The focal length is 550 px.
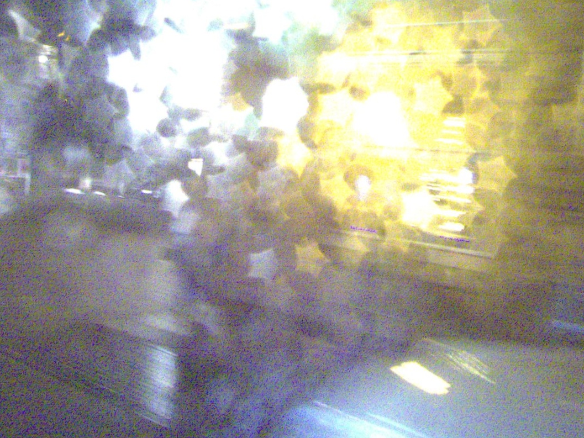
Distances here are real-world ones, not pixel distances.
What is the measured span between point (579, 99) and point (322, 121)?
8.04 feet

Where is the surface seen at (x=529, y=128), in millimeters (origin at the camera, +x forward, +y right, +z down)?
(4800, 2043, -751)

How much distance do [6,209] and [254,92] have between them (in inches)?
417

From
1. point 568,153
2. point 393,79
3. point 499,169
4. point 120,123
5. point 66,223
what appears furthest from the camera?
point 120,123

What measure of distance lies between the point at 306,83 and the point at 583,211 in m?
2.89

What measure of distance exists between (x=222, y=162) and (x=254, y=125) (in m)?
1.28

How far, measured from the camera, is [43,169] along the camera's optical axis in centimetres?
3014

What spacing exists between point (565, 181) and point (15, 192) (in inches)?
786

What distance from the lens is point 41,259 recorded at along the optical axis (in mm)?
7158

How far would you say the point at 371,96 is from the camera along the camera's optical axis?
20.6 feet

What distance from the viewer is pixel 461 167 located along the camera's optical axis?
538 centimetres

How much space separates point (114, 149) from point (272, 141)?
28000mm

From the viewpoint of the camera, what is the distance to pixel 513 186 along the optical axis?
4.87m

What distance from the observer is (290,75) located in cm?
594

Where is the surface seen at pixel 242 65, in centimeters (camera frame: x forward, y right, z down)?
(643, -60, -177)

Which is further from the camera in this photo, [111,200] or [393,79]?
[111,200]

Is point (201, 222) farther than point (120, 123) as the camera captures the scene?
No

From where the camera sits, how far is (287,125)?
5.91 meters

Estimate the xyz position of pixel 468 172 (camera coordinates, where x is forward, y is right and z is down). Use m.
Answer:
(5.31, 1.69, -0.43)

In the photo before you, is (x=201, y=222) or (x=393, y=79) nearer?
(x=201, y=222)

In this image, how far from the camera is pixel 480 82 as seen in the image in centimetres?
520

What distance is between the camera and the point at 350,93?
6177 mm

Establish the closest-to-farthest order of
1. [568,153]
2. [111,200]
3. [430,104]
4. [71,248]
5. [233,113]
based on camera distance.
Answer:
[568,153]
[233,113]
[71,248]
[111,200]
[430,104]
